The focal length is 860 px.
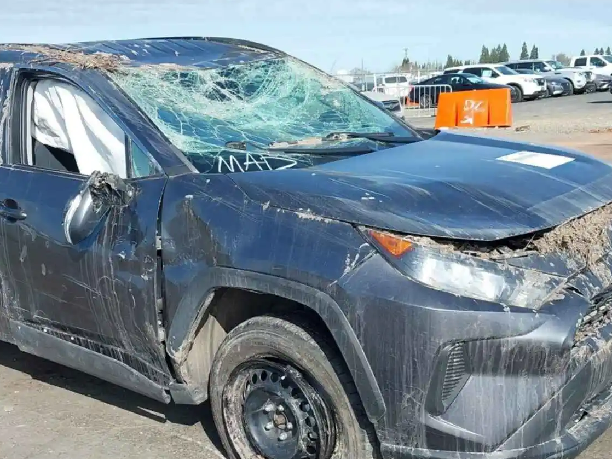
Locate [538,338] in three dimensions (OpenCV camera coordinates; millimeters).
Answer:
(796, 374, 2961)

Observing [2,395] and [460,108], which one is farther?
[460,108]

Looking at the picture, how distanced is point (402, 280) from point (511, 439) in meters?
0.68

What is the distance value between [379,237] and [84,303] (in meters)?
1.64

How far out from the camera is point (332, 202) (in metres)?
3.24

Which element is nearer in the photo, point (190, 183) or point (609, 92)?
point (190, 183)

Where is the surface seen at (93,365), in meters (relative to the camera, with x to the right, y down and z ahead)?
(-1.03, 0.66, 4.12)

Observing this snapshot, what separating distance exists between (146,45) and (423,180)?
6.57 feet

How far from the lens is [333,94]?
4993mm

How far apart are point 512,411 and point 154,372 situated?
5.45 ft

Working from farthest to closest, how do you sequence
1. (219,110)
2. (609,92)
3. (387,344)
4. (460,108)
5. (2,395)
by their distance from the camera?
(609,92), (460,108), (2,395), (219,110), (387,344)

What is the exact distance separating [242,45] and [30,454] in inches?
102

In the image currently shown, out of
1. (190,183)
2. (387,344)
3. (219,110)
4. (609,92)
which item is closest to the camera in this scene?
(387,344)

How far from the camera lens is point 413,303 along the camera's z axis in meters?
2.96

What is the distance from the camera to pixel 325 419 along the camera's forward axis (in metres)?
3.37

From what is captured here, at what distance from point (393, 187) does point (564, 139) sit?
1591 centimetres

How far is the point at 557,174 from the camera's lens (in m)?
3.80

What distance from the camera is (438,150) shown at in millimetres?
4179

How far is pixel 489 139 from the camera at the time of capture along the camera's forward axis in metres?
4.58

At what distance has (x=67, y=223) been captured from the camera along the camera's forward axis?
3889 mm

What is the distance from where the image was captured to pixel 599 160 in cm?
411

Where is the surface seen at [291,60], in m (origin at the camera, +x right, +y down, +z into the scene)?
(-0.09, -0.99, 5.14)

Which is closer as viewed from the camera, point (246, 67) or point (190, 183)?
point (190, 183)
